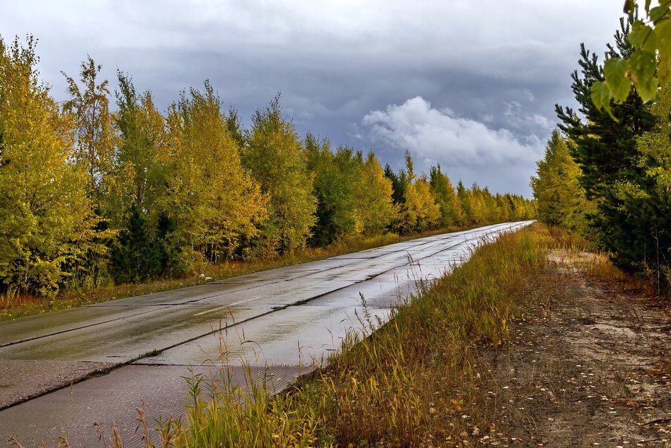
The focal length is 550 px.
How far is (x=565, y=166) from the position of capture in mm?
29617

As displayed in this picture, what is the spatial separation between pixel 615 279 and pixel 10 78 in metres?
21.9

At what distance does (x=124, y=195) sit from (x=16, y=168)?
11.0 metres

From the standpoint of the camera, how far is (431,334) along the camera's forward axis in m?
7.92

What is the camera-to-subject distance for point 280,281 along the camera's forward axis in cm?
1875

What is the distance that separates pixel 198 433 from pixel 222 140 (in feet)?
80.3

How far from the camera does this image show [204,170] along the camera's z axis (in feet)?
87.3

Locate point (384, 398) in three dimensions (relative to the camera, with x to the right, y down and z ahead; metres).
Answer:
(0.44, 1.56, 4.95)

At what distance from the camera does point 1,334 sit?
10.1 m

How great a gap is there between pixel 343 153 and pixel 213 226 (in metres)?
25.8

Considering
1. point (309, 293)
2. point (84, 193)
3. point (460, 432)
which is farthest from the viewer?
point (84, 193)

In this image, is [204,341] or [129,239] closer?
[204,341]

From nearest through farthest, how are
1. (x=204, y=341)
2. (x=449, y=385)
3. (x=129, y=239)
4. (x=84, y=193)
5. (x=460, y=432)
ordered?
(x=460, y=432)
(x=449, y=385)
(x=204, y=341)
(x=84, y=193)
(x=129, y=239)

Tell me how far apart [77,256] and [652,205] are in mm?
18031

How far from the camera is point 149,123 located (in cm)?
3178

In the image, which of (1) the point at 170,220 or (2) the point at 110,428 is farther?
(1) the point at 170,220

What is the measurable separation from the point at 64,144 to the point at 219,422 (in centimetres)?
1690

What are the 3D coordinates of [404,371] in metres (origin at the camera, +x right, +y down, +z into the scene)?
(0.77, 1.64, 6.15)

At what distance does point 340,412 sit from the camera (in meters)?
4.87

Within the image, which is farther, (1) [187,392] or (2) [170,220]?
(2) [170,220]

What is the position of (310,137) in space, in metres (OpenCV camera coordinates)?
(-2.27, -7.82, 50.35)

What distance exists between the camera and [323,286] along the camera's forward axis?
16.6 metres

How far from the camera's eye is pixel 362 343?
7.32 meters
